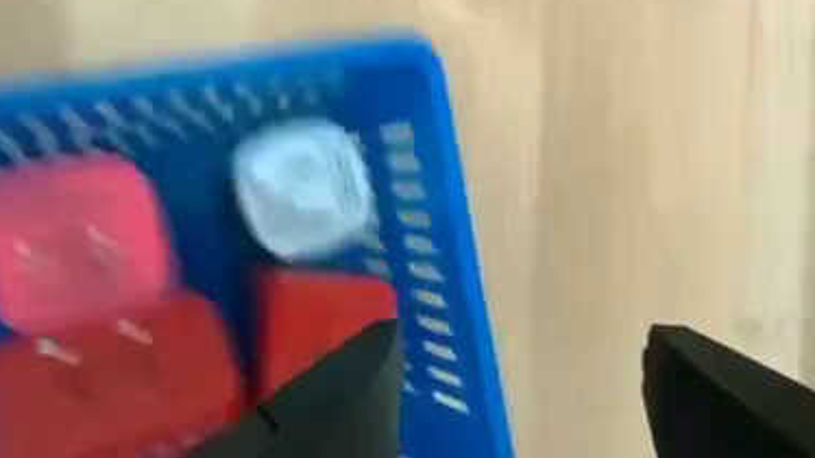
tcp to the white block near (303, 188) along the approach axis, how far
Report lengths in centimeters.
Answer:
6.1 cm
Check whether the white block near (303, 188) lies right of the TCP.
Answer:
no
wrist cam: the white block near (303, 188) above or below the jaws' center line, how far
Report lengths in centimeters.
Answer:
0.6 cm up
